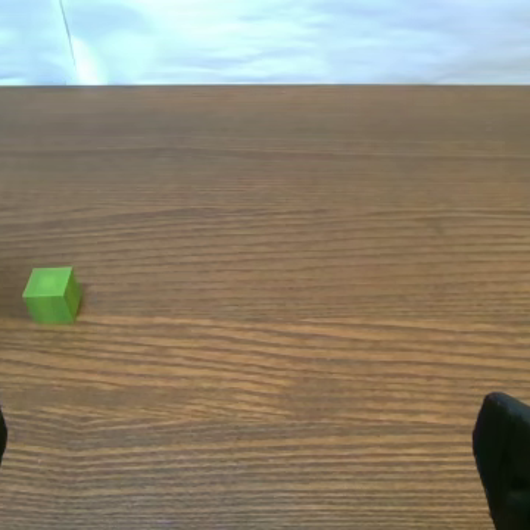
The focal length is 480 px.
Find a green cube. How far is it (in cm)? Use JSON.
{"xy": [50, 292], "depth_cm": 30.9}
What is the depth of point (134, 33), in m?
0.568
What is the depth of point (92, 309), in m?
0.328
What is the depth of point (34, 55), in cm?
59.1
